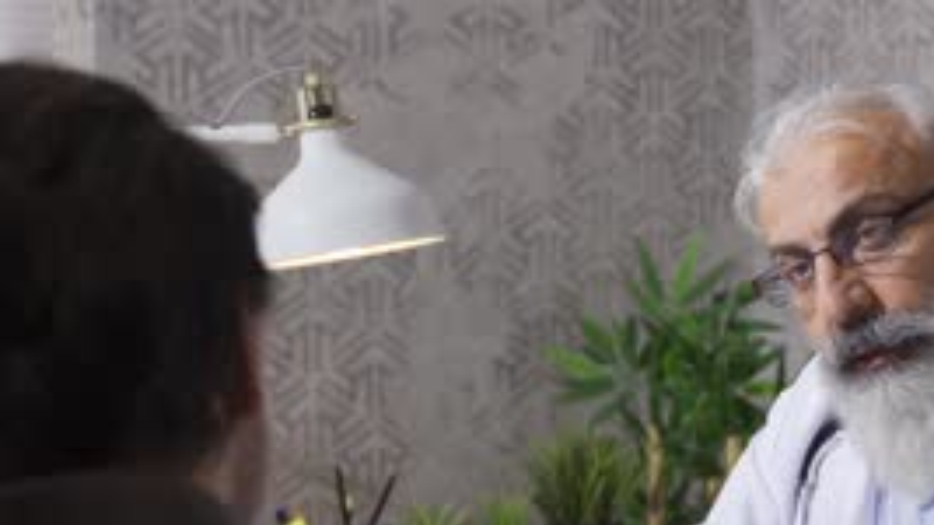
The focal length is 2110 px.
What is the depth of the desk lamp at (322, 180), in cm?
217.4
